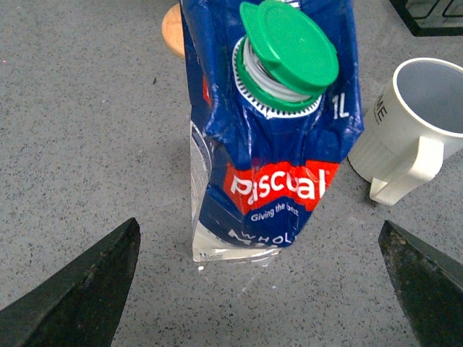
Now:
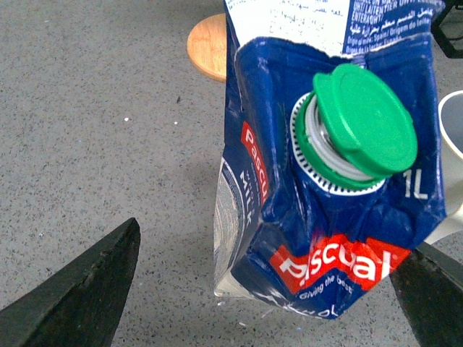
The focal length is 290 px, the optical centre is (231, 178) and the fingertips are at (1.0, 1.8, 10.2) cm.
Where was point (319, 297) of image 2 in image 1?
[270, 221]
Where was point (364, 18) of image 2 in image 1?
out of view
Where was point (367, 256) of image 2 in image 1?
[307, 177]
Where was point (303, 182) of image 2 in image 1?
[243, 106]
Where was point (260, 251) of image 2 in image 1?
[216, 182]
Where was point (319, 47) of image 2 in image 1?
out of view
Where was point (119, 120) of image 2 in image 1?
[96, 102]
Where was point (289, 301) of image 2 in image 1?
[243, 225]
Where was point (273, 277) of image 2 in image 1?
[228, 205]
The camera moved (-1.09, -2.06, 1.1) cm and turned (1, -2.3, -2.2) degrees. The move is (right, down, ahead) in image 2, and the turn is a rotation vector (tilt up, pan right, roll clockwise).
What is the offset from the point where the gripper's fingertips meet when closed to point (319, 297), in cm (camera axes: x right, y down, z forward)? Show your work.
Same point in image 1: (270, 221)
Lens distortion: small
With the camera's turn undone = (270, 221) rotated by (-1, 2.3, 2.2) degrees = (280, 228)
Shift in y = 228 − 297 = -69 px
Pixels from centre = 228 − 178 = 50 px
Depth = (focal length × move down − pixels from centre × move ahead) / shift = (290 × (-2.06) − 50 × 1.1) / (-69) = (-597.4 − 55) / (-69) = -652.4 / (-69) = 9.5 cm
Right of the camera = (x − centre x) × depth / focal length = (319 − 231) × 9.5 / 290 = 2.9 cm
Down from the camera = (y − centre y) × depth / focal length = (297 − 178) × 9.5 / 290 = 3.9 cm
From the fingertips = (right, down, depth) − fingertips = (2.9, 3.9, 9.5) − (1.0, 1.8, 10.2) = (1.9, 2.1, -0.7) cm
Would closing now pinch that exact spot? maybe
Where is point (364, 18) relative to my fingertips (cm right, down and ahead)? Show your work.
Same point in image 1: out of view, so can't triangulate
Depth ≈ 8.5 cm
Right of the camera = (x − centre x) × depth / focal length = (364 − 231) × 8.5 / 290 = 3.9 cm
Down from the camera = (y − centre y) × depth / focal length = (18 − 178) × 8.5 / 290 = -4.7 cm
From the fingertips = (right, down, depth) − fingertips = (3.9, -4.7, 8.5) − (1.0, 1.8, 10.2) = (2.9, -6.5, -1.7) cm
Would closing now pinch that exact spot? no
